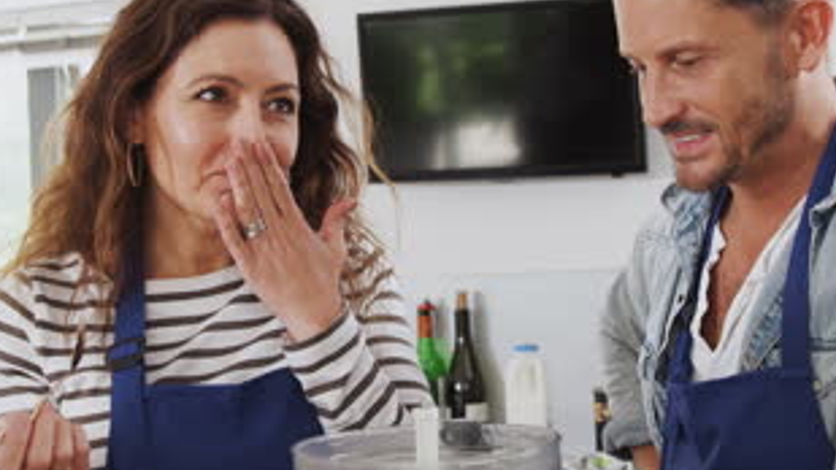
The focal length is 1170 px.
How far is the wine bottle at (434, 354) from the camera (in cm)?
313.7
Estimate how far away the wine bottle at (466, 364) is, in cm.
315.6
